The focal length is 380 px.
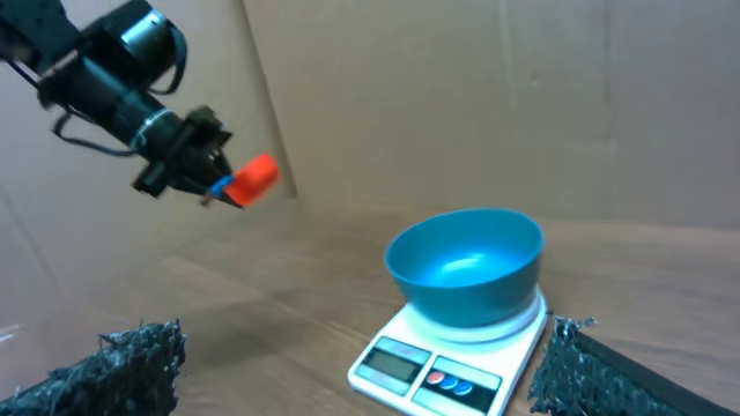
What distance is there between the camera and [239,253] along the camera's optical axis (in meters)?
0.832

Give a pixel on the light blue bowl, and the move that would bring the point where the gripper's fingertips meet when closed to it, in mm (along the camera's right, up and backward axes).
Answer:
[465, 265], offset (123, -39, -375)

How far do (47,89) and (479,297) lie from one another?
0.441 metres

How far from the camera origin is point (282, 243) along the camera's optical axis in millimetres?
827

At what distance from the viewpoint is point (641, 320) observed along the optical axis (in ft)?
1.219

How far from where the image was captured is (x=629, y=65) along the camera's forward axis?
48.2 centimetres

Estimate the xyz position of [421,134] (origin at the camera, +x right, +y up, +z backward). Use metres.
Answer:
(0.107, 0.141, -0.740)

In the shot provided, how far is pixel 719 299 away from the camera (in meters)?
0.372

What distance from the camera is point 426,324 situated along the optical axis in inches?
15.55

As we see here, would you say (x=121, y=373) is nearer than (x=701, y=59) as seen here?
Yes

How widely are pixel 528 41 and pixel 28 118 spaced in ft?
3.006

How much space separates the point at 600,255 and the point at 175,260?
0.874 meters

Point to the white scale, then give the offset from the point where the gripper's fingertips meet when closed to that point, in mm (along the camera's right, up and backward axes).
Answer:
[430, 372], offset (61, -123, -261)

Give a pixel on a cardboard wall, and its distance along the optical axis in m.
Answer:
[522,104], 0.592 m

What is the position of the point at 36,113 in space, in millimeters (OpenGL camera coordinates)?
(-648, 182, -730)

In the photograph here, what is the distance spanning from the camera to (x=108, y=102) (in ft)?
1.148

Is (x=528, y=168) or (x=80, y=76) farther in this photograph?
(x=528, y=168)

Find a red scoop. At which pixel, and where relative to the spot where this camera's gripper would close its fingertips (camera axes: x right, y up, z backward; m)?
[256,175], offset (-0.115, 0.067, -0.297)

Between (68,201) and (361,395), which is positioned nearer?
(361,395)

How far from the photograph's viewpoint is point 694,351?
32.6 centimetres

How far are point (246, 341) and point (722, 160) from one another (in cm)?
65.0
